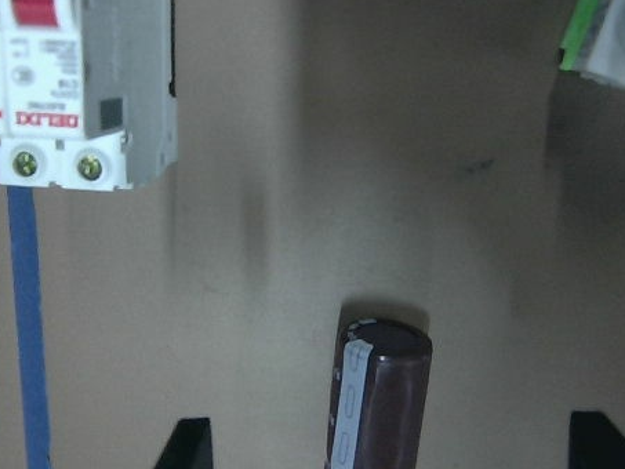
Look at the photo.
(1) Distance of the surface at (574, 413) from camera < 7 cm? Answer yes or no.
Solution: No
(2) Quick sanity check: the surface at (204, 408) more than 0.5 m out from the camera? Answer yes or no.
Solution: No
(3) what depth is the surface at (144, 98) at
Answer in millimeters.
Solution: 176 mm
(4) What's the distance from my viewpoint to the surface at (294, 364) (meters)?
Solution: 0.226 m
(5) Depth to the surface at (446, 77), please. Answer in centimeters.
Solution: 19.3 cm
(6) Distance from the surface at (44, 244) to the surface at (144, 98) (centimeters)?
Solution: 7.6 cm
